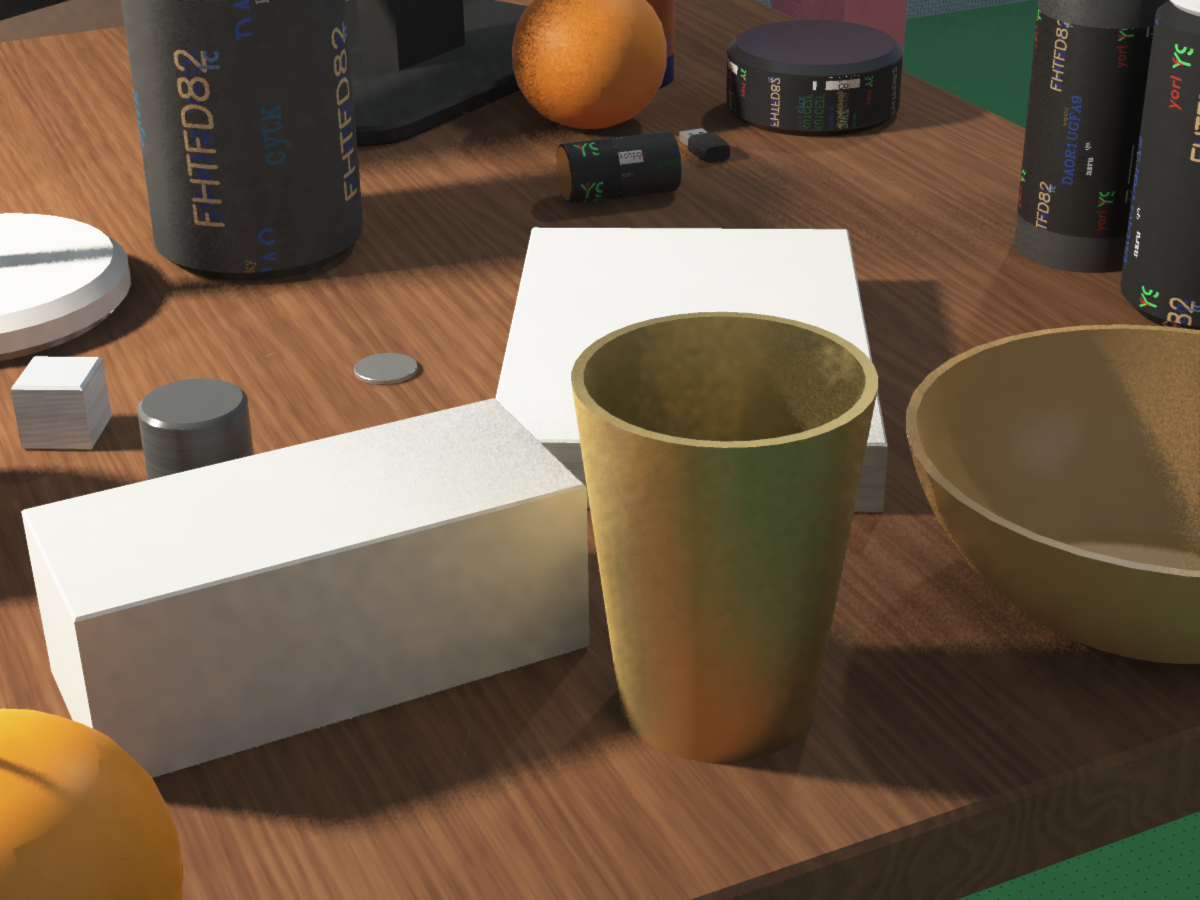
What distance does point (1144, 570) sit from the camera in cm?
44.9

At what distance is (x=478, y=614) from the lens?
0.491 meters

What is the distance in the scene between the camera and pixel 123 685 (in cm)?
45.0

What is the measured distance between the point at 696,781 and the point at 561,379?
0.182 metres

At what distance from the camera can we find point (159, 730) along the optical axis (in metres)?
0.460

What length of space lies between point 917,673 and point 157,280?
380 mm

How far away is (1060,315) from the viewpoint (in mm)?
704

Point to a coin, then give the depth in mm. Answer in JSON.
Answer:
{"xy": [385, 368], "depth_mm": 667}

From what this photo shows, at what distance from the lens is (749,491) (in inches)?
16.56

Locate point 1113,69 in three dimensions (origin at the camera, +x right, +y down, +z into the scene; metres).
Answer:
(0.193, -0.143, 0.699)

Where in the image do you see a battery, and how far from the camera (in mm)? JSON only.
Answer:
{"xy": [618, 167], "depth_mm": 802}

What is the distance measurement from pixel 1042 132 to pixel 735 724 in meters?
0.355

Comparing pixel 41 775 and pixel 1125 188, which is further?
pixel 1125 188

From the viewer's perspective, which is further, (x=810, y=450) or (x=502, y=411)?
(x=502, y=411)

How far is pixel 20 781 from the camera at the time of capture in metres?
0.360

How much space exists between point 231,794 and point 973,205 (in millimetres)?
468

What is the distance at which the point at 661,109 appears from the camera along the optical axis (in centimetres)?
92.6

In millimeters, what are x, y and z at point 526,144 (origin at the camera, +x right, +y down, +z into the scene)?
(-35, -145, 883)

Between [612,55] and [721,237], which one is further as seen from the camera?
[612,55]
